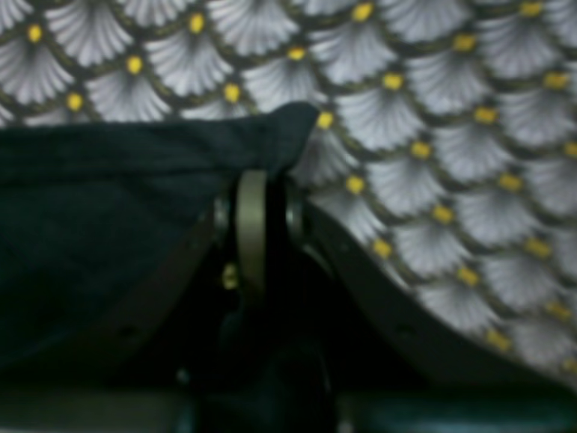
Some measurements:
> How far off is pixel column 34, row 227 from whoever took this picture?
4.6 inches.
> Where along the depth axis is pixel column 155, row 171, counting from the camera?
Approximately 4.6 inches.
> Please verify whether the lens is less than 3 inches from pixel column 336, row 205. Return a boolean.
false
> Determine whether pixel column 496, row 245 is located at a distance greater than 10 inches from the camera. Return a boolean.
false
